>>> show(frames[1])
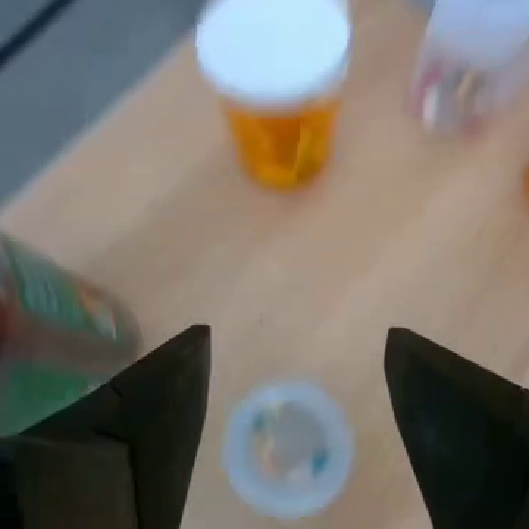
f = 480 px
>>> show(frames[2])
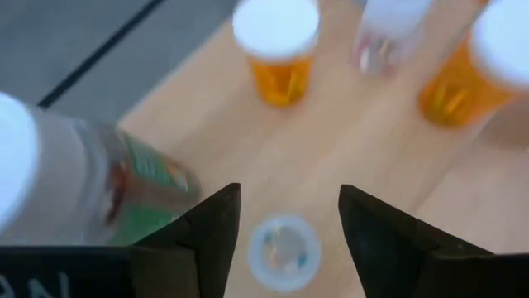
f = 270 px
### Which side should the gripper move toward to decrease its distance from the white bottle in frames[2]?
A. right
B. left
A

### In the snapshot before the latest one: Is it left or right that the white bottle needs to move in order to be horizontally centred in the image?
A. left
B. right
A

